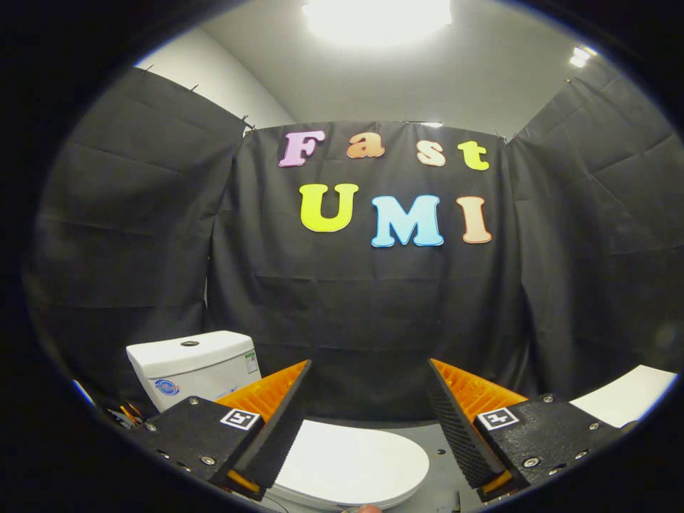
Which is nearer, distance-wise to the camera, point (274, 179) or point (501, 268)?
point (501, 268)

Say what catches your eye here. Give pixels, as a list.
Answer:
- white cistern [193,367]

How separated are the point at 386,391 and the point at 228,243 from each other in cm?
126.3

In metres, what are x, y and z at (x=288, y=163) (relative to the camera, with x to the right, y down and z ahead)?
(-0.343, -0.637, 1.256)

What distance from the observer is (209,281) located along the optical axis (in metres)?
1.153

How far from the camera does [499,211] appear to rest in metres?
1.015

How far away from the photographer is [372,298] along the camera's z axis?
1.090 m

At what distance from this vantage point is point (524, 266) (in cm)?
84.5

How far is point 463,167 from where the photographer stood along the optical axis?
1127 mm

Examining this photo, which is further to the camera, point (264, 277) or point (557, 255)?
point (264, 277)

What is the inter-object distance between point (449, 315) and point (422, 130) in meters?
1.322

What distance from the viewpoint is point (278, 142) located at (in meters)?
1.296

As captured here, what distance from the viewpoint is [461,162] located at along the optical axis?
113.6 centimetres

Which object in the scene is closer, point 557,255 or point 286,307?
point 557,255

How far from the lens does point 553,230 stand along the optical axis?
70.5 centimetres

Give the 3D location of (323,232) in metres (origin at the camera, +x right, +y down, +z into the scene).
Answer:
(-0.098, -0.139, 1.168)

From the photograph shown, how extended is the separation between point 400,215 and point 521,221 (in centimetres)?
65.7

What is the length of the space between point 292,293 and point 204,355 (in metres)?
0.729
